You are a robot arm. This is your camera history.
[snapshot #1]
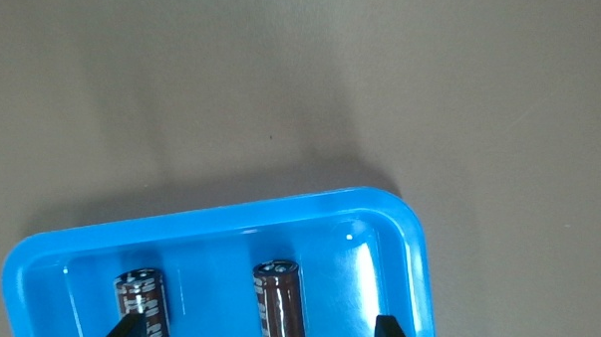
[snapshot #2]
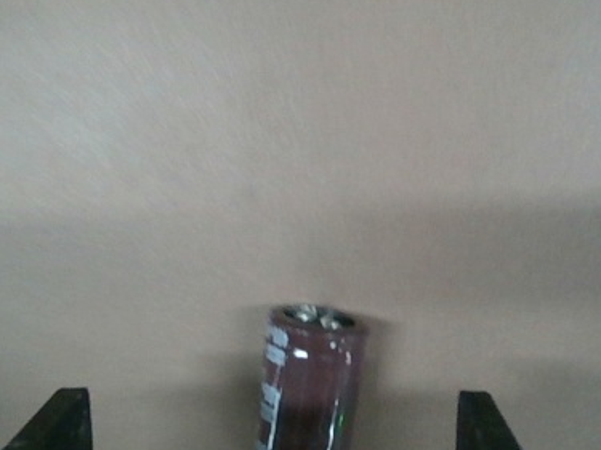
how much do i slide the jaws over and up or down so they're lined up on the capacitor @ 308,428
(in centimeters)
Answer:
In the wrist camera view, aligning the jaws with the capacitor @ 308,428 takes a move of 0.9 centimeters to the right and 0.5 centimeters down.
